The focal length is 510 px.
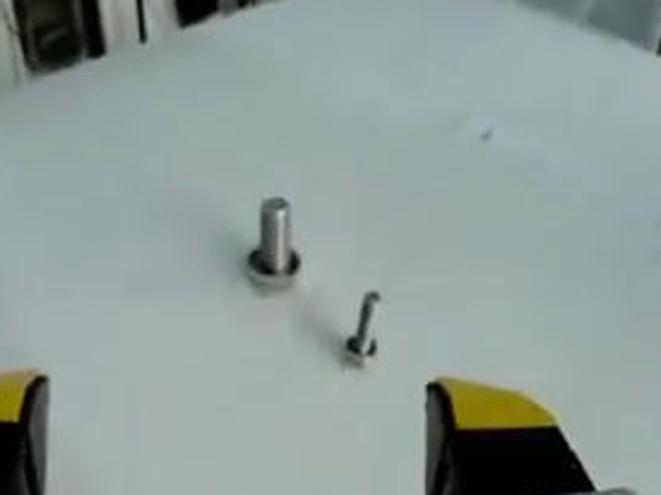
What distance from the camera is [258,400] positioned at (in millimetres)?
288

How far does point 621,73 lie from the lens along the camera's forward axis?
0.71m

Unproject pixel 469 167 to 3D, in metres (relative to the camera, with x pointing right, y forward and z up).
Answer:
(0.137, 0.479, 0.073)

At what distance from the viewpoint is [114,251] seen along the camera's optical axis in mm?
362

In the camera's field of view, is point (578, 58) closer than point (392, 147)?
No

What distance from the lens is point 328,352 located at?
0.32 m

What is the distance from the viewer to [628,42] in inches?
33.52

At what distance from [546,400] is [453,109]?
0.37 m

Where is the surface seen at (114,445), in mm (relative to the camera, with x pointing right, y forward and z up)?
(-113, 252, -115)

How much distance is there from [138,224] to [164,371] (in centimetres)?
14.4

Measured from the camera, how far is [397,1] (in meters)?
0.88

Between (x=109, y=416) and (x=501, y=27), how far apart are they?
84.9 cm

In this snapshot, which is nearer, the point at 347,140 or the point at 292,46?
the point at 347,140

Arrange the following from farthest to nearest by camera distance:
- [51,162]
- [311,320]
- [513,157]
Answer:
[513,157]
[51,162]
[311,320]

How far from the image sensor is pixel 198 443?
0.860 feet

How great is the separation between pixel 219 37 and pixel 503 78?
0.41m

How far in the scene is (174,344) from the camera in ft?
1.01

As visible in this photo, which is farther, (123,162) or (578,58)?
(578,58)

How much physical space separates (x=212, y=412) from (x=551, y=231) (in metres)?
0.31

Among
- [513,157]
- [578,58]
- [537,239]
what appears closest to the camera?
[537,239]

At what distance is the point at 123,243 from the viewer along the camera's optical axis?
1.206ft

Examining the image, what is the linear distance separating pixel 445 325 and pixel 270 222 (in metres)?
0.14

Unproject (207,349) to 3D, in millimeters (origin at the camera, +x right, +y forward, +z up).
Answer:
(-74, 309, -65)
